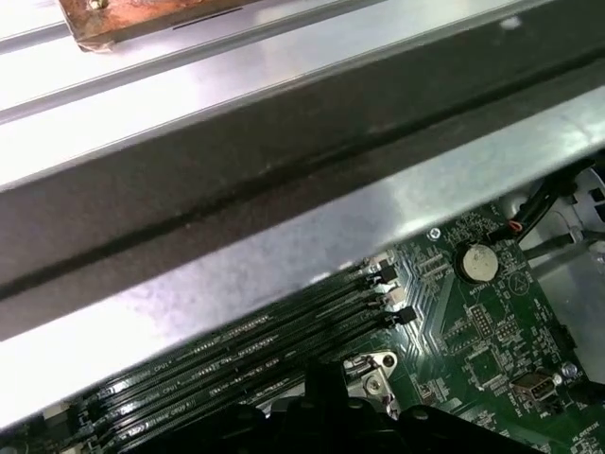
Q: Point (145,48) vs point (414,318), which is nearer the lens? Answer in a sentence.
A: When point (145,48) and point (414,318) are compared by distance to the camera, the closer is point (414,318).
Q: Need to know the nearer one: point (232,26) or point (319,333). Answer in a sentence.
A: Weighing point (232,26) against point (319,333) for camera distance, the nearer is point (319,333).
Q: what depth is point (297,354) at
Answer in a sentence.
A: Measured from the camera, point (297,354) is 17.7 cm away.
